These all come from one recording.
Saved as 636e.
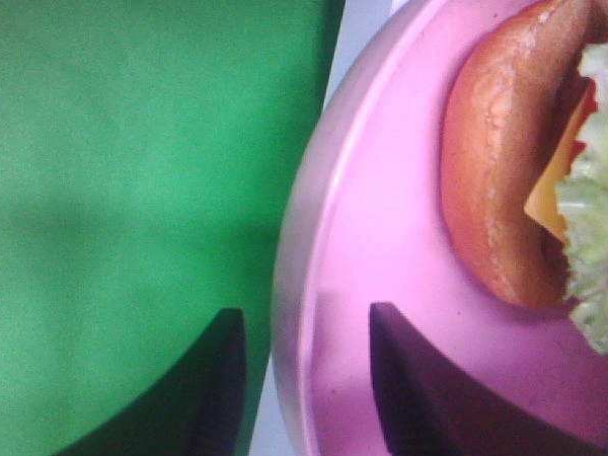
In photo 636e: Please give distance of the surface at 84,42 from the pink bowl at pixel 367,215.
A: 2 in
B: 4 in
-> B
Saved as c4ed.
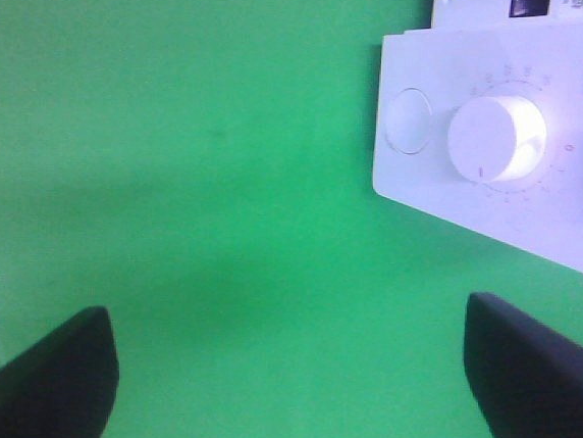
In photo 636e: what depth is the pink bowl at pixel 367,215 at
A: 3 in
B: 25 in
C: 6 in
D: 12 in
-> C
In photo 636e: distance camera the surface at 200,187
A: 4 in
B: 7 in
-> B
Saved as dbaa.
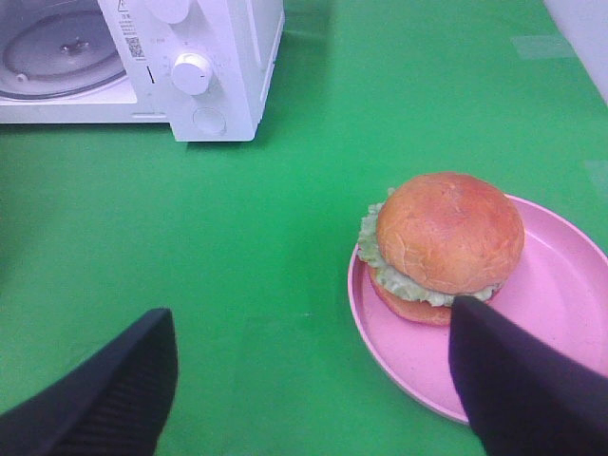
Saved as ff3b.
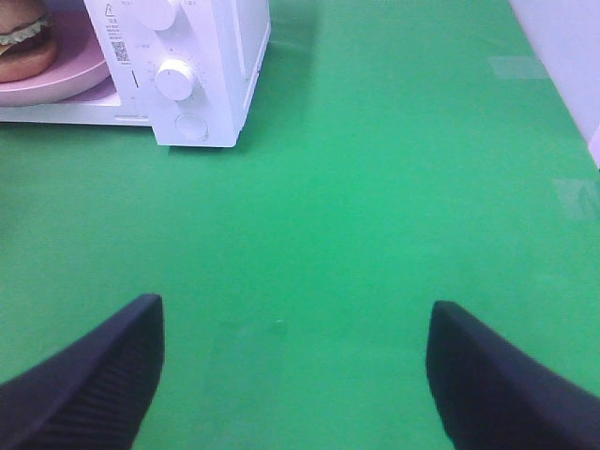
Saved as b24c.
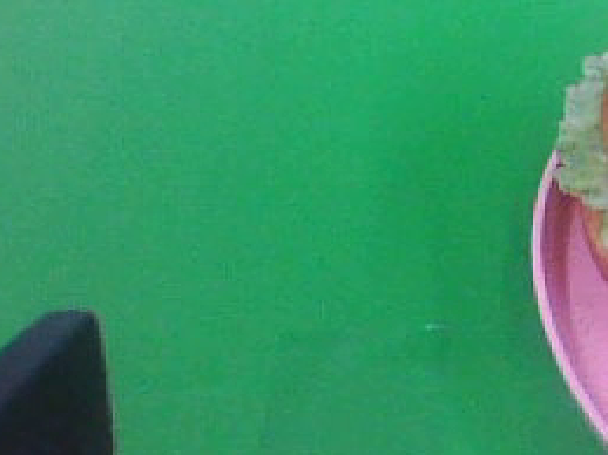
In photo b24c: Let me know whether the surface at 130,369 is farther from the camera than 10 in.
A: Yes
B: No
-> A
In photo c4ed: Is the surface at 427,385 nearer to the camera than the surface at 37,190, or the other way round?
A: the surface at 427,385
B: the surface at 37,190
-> B
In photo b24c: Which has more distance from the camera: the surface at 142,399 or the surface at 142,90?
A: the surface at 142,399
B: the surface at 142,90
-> B
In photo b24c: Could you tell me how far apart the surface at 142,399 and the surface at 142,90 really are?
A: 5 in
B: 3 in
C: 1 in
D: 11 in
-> A
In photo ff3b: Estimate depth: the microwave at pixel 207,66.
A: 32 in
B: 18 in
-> B
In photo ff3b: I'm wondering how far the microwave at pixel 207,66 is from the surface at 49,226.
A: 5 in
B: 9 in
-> B
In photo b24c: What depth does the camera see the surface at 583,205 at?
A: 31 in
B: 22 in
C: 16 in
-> C
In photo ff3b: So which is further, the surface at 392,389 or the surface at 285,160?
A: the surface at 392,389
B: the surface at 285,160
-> B
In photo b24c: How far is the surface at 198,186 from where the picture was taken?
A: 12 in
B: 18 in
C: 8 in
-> B
